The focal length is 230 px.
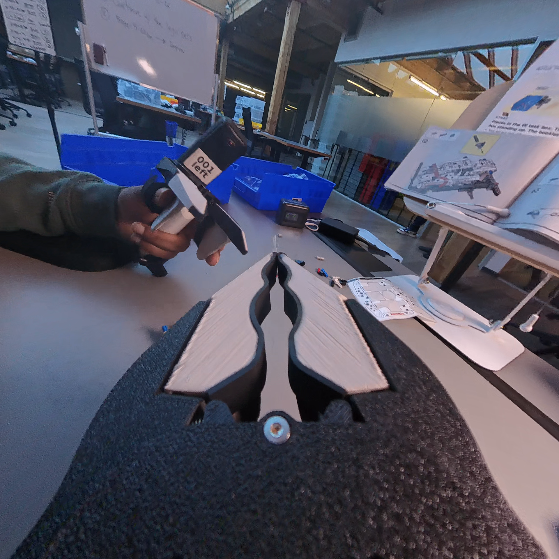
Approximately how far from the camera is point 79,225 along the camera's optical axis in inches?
12.00

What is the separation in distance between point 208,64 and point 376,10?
14.021ft

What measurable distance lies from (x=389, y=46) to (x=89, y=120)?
17.607 ft

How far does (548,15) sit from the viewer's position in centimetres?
251.1

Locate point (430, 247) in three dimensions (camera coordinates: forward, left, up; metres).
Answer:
(3.414, -2.193, 0.473)

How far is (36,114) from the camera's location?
12.704ft

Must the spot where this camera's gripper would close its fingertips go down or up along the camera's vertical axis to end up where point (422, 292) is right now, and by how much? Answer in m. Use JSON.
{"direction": "down", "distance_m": 0.041}

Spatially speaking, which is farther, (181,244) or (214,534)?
(181,244)

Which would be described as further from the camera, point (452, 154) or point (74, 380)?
point (452, 154)

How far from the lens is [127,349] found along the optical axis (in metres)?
0.22

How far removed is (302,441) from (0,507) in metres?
0.20

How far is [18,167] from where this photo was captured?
293mm

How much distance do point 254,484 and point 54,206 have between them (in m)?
0.39

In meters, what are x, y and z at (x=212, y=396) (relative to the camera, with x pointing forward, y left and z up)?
(0.063, 0.018, -0.031)

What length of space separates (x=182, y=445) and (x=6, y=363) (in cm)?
24.3

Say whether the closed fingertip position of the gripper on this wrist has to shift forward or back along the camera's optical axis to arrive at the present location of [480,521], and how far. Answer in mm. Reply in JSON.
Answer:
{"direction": "back", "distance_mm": 112}

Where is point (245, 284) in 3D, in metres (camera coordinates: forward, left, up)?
(0.106, 0.015, -0.002)

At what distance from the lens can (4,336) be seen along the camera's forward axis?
20.4 cm

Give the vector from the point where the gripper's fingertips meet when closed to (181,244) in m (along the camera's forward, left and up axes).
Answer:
(0.130, 0.118, 0.027)

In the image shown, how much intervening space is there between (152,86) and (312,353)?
2.69 m

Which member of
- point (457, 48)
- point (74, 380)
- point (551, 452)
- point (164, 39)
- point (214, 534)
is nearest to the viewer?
point (214, 534)

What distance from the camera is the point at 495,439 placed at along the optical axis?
9.44 inches

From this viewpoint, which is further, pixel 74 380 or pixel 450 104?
pixel 450 104

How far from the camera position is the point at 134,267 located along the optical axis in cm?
33.0

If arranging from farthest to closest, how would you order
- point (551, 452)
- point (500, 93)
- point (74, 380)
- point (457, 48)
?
point (457, 48) → point (500, 93) → point (551, 452) → point (74, 380)

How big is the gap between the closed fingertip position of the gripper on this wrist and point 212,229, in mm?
145

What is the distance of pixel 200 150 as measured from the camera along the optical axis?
0.29 meters
